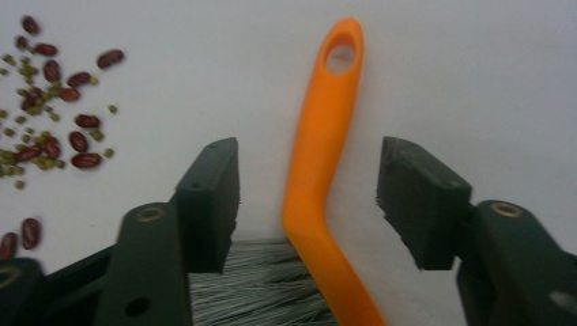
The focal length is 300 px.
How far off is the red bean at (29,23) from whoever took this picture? 200 mm.
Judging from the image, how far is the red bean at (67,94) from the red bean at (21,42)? I get 61 mm.
